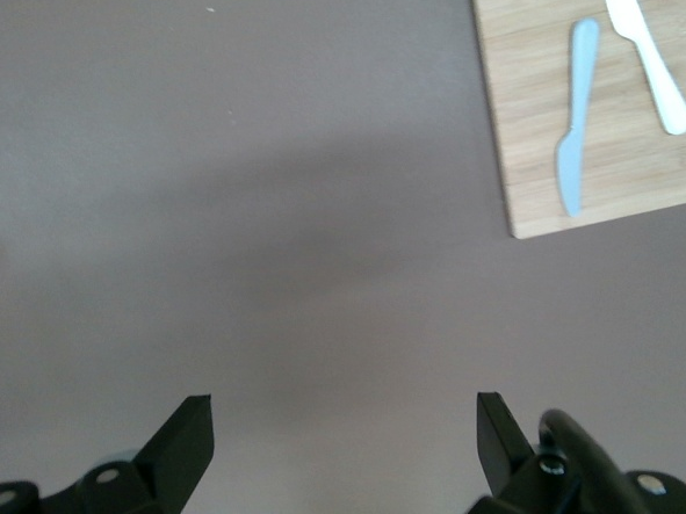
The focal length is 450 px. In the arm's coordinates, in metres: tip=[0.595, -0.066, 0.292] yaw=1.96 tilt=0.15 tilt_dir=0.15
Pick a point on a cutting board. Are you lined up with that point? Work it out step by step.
Cutting board: pixel (641, 168)
Where the gripper would land: (370, 220)
Error right in the image ≈ 0.257 m
Error up in the image ≈ 0.050 m
Image right, in the arm's axes = (cos(yaw), sin(yaw)) = (cos(1.96), sin(1.96)) = (-0.379, 0.925)
Image up, in the arm's axes = (-sin(yaw), cos(yaw)) = (-0.925, -0.379)
Move = error right × image right + error up × image up = 0.257 × (-0.379, 0.925) + 0.050 × (-0.925, -0.379) = (-0.144, 0.219) m
Target = tip + move = (0.595, -0.066) + (-0.144, 0.219) = (0.451, 0.153) m
Distance to move = √((-0.144)² + 0.219²) = 0.262 m
Lined up (within 0.02 m)? 0.262 ≥ 0.02, so no
